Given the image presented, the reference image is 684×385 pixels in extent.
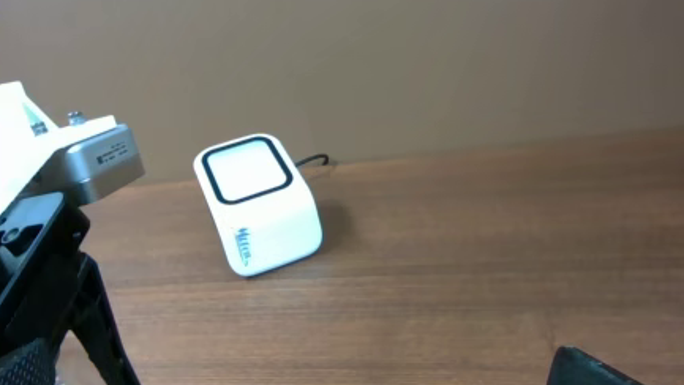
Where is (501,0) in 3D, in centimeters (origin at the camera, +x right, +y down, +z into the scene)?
(16.2, -19.6, 53.3)

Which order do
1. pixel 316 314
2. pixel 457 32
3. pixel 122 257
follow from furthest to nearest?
pixel 457 32, pixel 122 257, pixel 316 314

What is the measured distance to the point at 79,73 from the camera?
614 mm

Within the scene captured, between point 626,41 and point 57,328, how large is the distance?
582 mm

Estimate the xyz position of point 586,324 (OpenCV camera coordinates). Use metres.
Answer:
(0.159, 0.086, 0.349)

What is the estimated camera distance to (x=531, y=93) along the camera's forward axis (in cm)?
57.9

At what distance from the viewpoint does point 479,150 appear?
60.7 centimetres

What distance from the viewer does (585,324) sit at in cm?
34.9

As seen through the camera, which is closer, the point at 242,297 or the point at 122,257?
the point at 242,297

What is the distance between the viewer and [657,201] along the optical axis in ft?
1.512

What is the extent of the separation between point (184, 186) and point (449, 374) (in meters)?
0.440

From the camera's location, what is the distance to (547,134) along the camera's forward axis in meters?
0.599

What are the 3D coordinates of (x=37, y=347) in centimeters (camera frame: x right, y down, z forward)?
(-5.4, 2.8, 8.7)

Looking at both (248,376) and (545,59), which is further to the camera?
(545,59)

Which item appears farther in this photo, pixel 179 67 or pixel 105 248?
pixel 179 67

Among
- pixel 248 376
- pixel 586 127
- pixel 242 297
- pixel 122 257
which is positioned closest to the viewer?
pixel 248 376

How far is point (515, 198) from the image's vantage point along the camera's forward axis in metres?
0.502

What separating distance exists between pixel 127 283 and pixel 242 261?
0.124 meters

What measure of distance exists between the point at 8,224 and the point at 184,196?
0.494m

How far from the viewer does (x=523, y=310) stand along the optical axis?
1.209 feet

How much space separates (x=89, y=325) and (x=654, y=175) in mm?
505

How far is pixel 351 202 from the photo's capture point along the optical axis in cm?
54.6

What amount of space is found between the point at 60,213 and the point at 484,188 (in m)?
0.445
